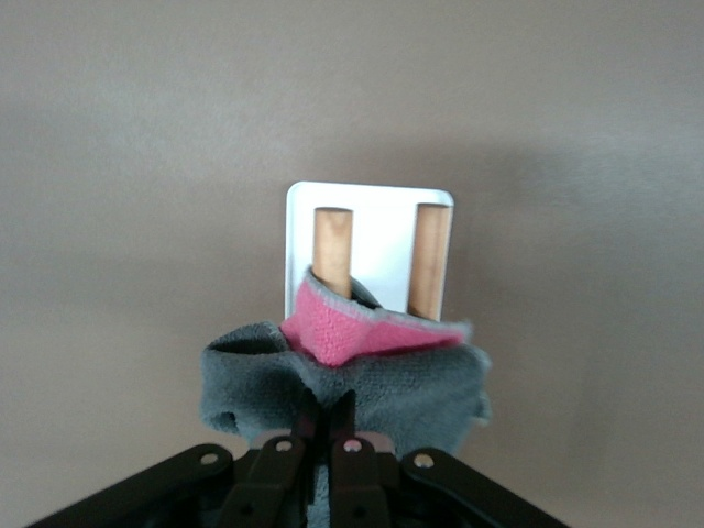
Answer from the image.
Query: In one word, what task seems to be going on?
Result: Hanging
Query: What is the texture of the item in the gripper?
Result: It has a soft, fuzzy texture.
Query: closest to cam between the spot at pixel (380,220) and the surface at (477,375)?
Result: the surface at (477,375)
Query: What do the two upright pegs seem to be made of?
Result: Light-coloured wood
